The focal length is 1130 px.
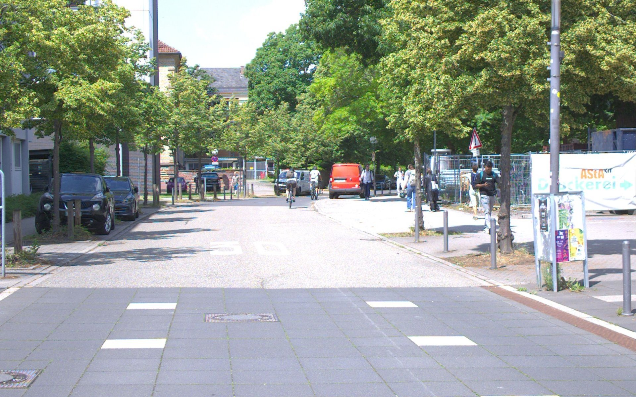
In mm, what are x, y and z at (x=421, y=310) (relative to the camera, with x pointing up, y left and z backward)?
(-1321, -1212, -13026)

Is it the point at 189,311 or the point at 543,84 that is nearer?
the point at 189,311

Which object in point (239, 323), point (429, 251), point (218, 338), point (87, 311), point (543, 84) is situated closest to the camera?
point (218, 338)

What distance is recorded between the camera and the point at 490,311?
1315 cm

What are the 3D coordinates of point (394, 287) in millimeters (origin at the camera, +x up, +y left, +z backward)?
(-1277, -1077, -15603)

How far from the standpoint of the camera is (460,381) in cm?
865

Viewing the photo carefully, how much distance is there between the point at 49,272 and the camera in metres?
17.6

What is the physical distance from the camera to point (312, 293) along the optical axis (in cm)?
1490

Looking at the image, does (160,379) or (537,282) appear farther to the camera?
(537,282)

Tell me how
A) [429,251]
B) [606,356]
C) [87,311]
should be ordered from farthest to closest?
1. [429,251]
2. [87,311]
3. [606,356]

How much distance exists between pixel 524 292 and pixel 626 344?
4449 millimetres

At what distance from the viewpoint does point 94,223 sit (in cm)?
2835

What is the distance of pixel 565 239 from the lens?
14.5m

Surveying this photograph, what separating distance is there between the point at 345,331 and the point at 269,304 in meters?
2.38

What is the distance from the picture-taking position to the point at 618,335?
11095 millimetres

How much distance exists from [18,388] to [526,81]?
38.8ft

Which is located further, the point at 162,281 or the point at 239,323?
the point at 162,281

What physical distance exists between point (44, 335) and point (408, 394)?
4.27 m

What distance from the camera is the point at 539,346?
34.3ft

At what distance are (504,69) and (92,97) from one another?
1081cm

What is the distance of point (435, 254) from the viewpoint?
21.5 meters

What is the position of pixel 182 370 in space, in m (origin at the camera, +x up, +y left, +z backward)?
(-1.39, 1.06, -9.02)

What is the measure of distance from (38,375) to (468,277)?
960 centimetres
